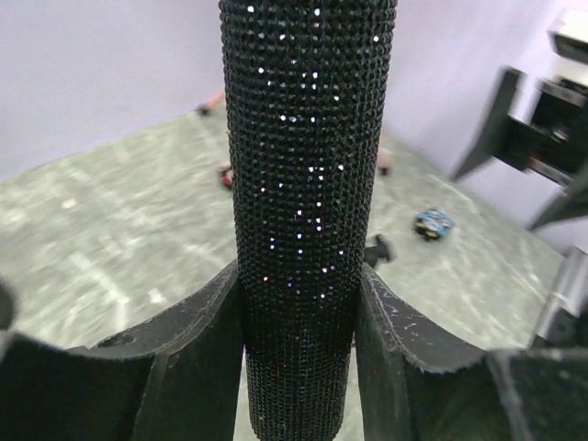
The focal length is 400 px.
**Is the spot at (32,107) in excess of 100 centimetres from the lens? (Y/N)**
N

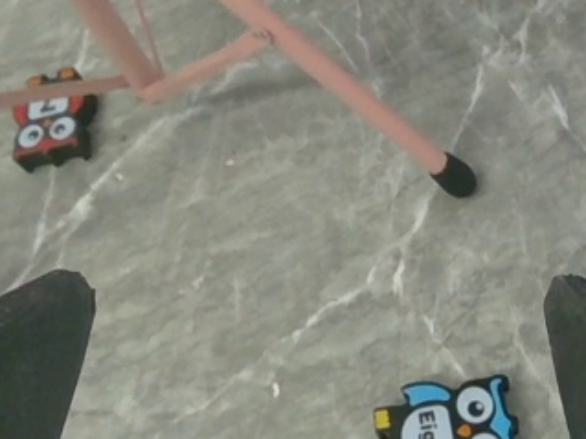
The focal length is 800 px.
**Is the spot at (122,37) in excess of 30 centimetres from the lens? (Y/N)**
Y

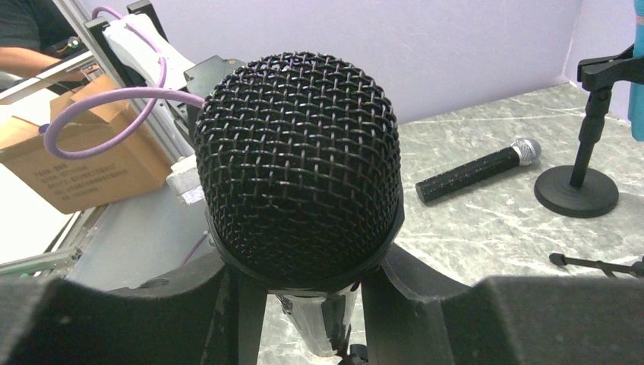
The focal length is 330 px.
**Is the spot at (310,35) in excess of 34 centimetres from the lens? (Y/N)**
Y

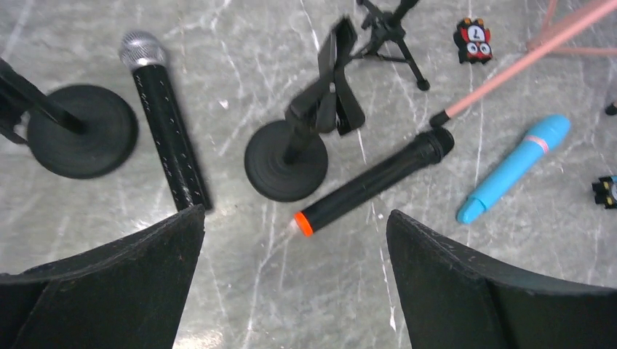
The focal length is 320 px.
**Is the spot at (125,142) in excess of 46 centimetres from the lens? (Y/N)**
N

